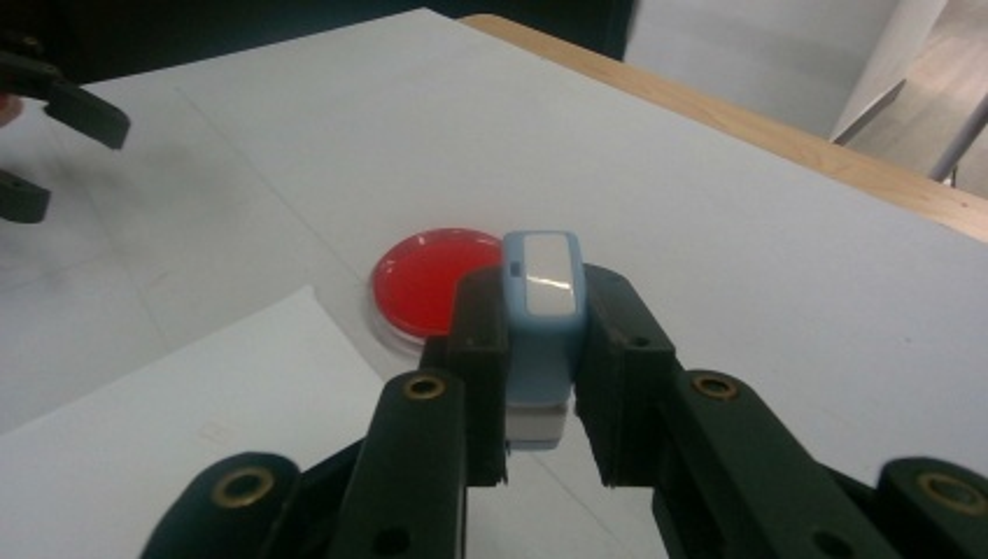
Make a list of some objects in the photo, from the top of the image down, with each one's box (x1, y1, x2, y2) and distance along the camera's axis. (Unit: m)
red round button: [373, 228, 501, 338]; 0.249 m
white paper sheet: [0, 289, 380, 559]; 0.190 m

